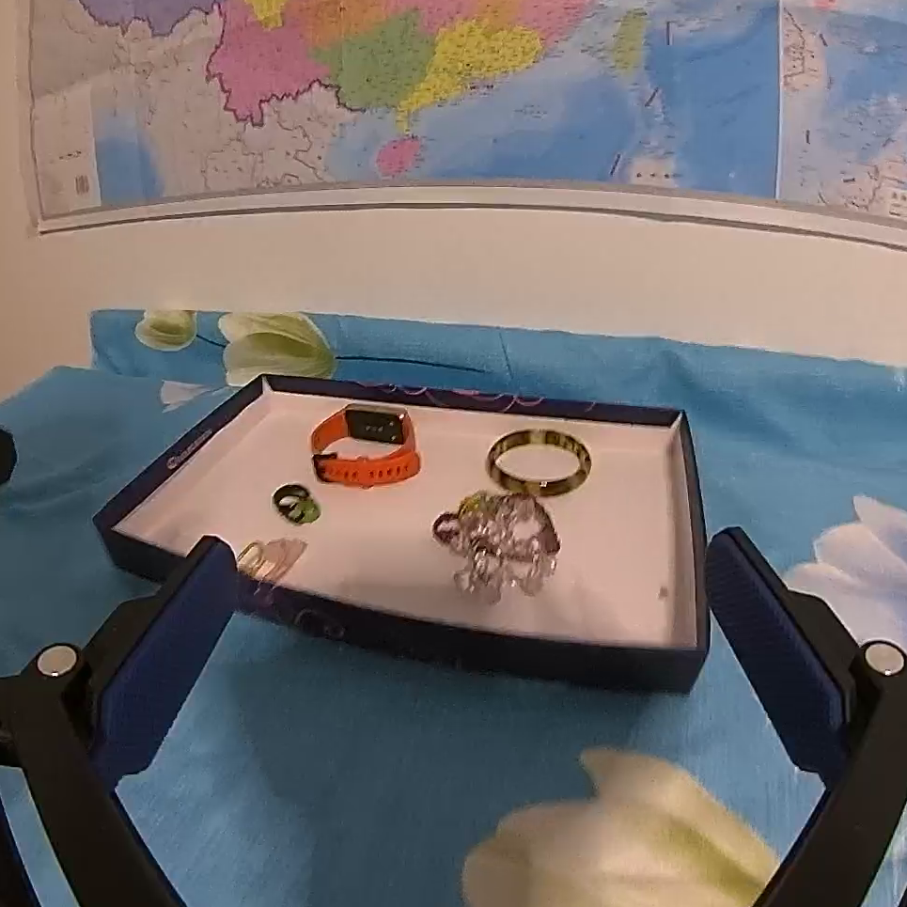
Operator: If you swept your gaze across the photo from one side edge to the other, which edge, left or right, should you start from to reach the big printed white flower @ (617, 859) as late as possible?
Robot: left
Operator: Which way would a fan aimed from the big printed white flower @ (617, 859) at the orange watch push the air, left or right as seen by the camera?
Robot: left
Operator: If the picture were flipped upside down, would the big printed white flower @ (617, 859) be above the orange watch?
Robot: yes
